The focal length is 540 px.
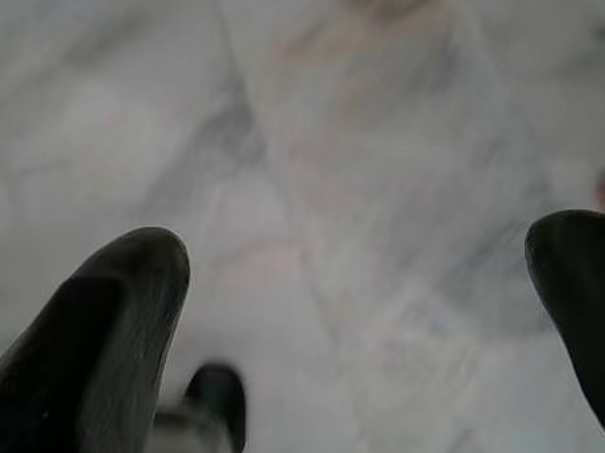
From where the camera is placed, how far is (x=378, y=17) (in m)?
0.696

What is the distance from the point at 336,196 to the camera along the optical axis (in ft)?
2.150

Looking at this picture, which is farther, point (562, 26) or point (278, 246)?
point (562, 26)

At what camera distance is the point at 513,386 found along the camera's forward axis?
2.061 ft

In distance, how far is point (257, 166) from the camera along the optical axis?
658 mm

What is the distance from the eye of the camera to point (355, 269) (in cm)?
64.2

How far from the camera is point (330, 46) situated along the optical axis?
68.6cm

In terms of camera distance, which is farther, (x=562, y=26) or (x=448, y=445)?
(x=562, y=26)

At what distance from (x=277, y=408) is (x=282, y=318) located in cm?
10.5

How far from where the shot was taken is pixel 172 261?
95 mm

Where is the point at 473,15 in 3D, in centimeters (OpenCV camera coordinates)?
(22.8, -28.1, 72.5)

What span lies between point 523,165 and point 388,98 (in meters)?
0.189

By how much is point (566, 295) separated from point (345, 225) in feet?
1.831

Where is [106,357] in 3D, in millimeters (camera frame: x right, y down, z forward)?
(-23, 15, 61)

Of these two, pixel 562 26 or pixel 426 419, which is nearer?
pixel 426 419

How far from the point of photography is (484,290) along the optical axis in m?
0.644

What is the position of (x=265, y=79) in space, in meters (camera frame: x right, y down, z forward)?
(-0.047, -0.186, 0.677)

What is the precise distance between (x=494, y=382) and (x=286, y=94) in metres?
0.427

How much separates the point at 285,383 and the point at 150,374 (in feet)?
1.843

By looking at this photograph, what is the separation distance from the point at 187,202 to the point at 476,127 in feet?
1.220

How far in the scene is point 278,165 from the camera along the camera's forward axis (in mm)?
659
